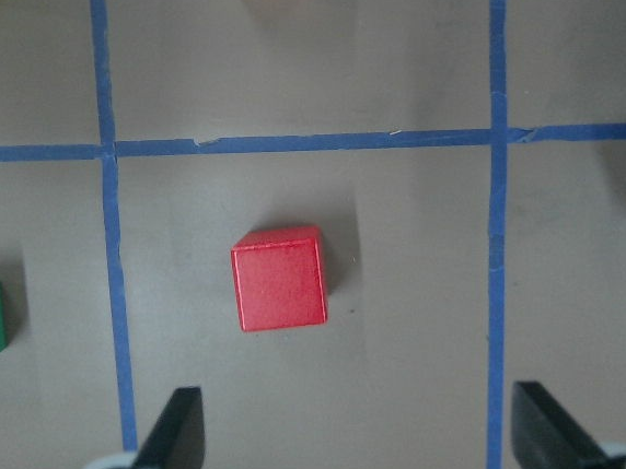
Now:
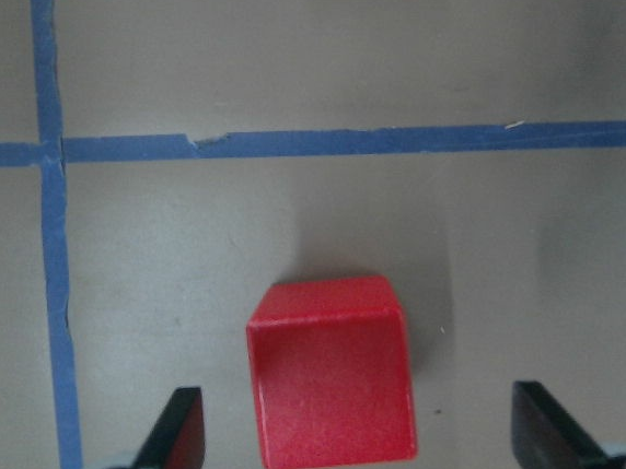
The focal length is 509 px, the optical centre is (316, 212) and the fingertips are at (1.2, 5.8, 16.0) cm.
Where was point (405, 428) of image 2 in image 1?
[320, 305]
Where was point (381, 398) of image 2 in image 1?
[306, 289]
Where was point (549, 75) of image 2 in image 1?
[416, 102]
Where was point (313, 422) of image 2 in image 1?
[268, 303]
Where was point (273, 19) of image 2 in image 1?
[247, 66]
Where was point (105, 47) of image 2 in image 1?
[142, 85]
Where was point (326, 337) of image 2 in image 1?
[275, 255]
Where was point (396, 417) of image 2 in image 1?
[315, 299]
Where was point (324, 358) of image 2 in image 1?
[274, 267]
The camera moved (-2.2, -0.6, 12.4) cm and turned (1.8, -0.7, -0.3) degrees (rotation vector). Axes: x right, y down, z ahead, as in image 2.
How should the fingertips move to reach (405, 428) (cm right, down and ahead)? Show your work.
In image 1: (320, 305)
Lens distortion: small
With the camera's turn undone = (320, 305) rotated by (-1.8, 0.7, 0.3) degrees = (326, 322)
Disparity in y = 322 - 428 = -106 px
Pixels from centre = 322 - 212 = 110 px
Depth = (focal length * move down - pixels from centre * move ahead) / disparity = (509 * (-0.6) - 110 * 12.4) / (-106) = (-305.4 - 1364) / (-106) = -1669.4 / (-106) = 15.7 cm
Right of the camera = (x - centre x) * depth / focal length = (405 - 316) * 15.7 / 509 = 2.7 cm
Down from the camera = (y - centre y) * depth / focal length = (428 - 212) * 15.7 / 509 = 6.7 cm
From the fingertips = (right, down, depth) - fingertips = (2.7, 6.7, 15.7) - (1.2, 5.8, 16.0) = (1.5, 0.9, -0.3) cm
Would the fingertips close on that exact spot? yes
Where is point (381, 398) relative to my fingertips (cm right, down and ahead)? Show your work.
In image 1: (306, 289)
Lens distortion: small
With the camera's turn undone = (306, 289) rotated by (-1.8, 0.7, 0.3) degrees = (312, 305)
Disparity in y = 305 - 398 = -93 px
Pixels from centre = 305 - 212 = 93 px
Depth = (focal length * move down - pixels from centre * move ahead) / disparity = (509 * (-0.6) - 93 * 12.4) / (-93) = (-305.4 - 1153.2) / (-93) = -1458.6 / (-93) = 15.7 cm
Right of the camera = (x - centre x) * depth / focal length = (381 - 316) * 15.7 / 509 = 2.0 cm
Down from the camera = (y - centre y) * depth / focal length = (398 - 212) * 15.7 / 509 = 5.7 cm
From the fingertips = (right, down, depth) - fingertips = (2.0, 5.7, 15.7) - (1.2, 5.8, 16.0) = (0.8, -0.1, -0.3) cm
Would the fingertips close on that exact spot? yes
